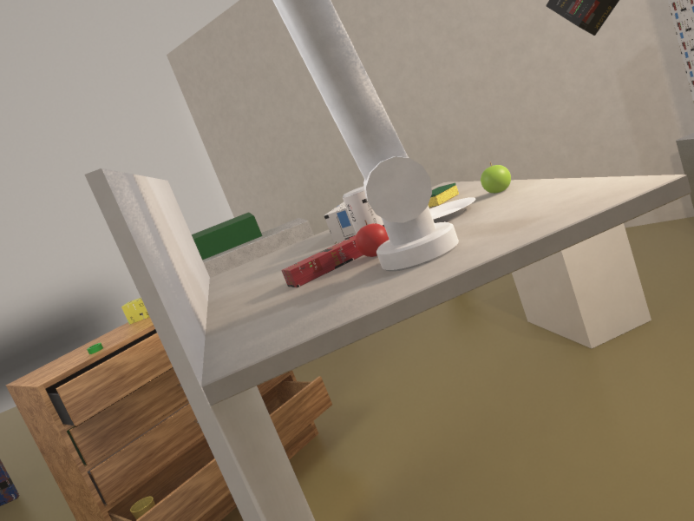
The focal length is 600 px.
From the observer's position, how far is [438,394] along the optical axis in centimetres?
251.2

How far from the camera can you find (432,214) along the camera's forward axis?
128.2cm

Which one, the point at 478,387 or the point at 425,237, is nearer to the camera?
the point at 425,237

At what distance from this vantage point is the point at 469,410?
2293 mm

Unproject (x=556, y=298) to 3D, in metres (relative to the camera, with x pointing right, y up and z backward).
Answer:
(0.879, -0.158, -2.511)

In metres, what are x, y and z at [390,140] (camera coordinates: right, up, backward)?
(0.067, 0.184, -0.917)

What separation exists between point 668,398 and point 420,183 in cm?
146.5

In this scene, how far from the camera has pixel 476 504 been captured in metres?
1.76

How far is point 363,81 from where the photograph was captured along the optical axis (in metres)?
0.90

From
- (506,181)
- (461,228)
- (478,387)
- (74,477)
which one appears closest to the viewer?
(461,228)

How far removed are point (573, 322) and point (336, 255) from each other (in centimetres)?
164.2

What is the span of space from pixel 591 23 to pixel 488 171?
0.40 meters

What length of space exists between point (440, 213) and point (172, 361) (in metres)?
0.72

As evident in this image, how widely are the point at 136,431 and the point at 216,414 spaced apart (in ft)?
4.57

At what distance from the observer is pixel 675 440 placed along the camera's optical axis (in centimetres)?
170.6

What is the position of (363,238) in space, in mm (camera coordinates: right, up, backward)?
(31, 40, -1084)

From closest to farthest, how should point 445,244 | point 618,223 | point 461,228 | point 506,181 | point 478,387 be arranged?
point 618,223 < point 445,244 < point 461,228 < point 506,181 < point 478,387

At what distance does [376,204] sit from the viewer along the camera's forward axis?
35.89 inches

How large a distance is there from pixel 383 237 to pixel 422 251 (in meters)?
0.18

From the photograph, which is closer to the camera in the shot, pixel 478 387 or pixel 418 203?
pixel 418 203

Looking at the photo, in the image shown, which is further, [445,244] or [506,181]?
[506,181]

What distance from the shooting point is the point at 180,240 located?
1254mm

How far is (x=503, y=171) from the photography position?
124.5 centimetres
